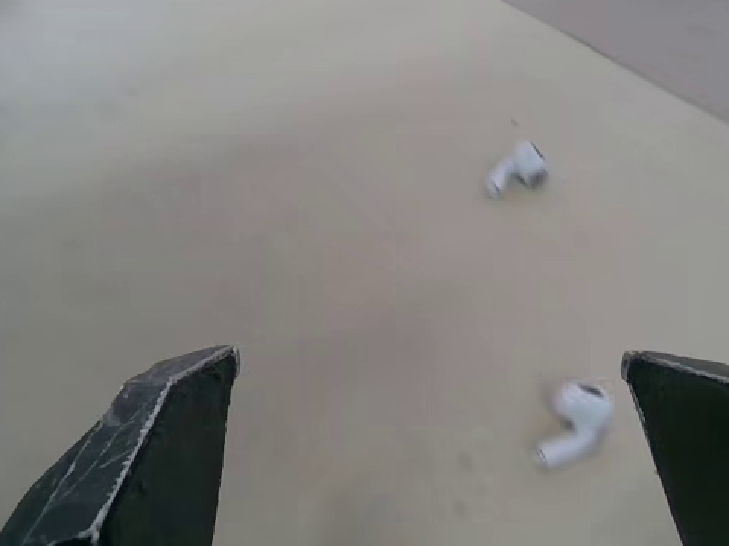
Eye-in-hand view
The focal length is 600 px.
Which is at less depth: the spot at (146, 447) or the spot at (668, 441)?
spot at (146, 447)
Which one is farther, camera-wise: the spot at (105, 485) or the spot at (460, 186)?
spot at (460, 186)
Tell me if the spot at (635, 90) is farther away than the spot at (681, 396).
yes
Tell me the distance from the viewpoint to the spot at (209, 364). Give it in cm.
9.0
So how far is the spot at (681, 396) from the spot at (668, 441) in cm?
1.0
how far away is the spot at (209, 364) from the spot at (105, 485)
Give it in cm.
3.0
